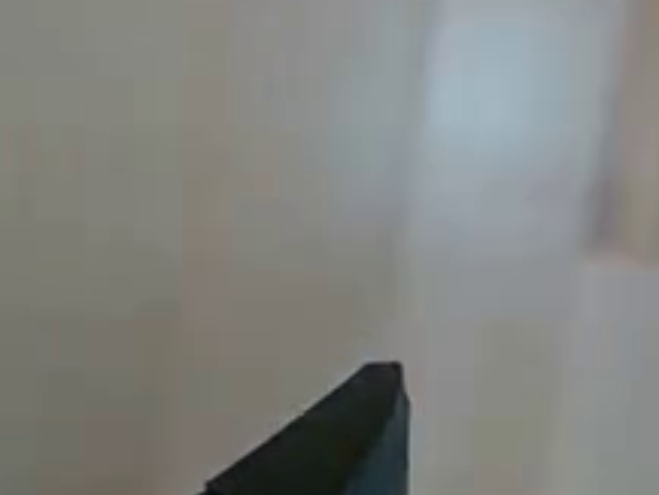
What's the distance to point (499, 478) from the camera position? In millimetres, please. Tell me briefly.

The z-distance from the camera to point (499, 478) is 228 mm.

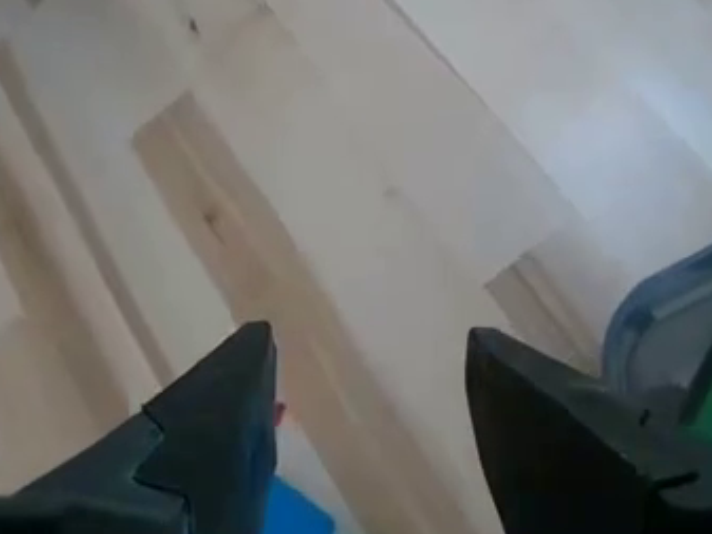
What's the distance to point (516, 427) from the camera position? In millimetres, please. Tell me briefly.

The z-distance from the camera to point (516, 427) is 86 mm.

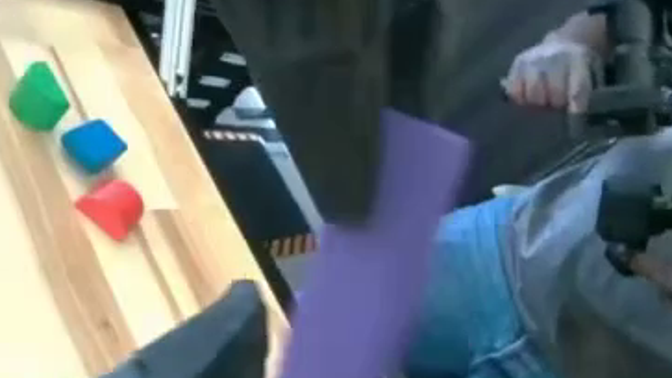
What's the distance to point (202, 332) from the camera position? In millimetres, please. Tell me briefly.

The z-distance from the camera to point (202, 332) is 82 mm.

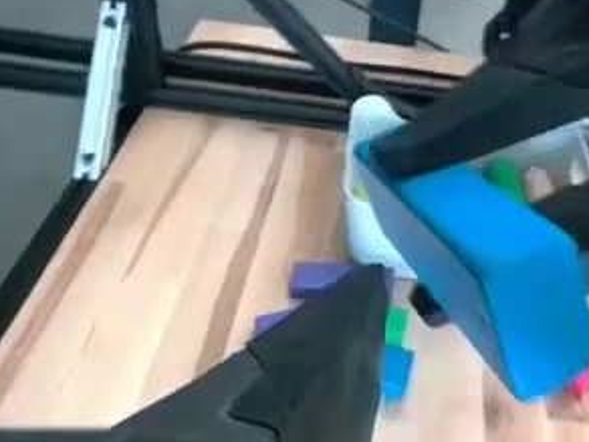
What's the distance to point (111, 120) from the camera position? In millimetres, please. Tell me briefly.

The z-distance from the camera to point (111, 120) is 601 mm.

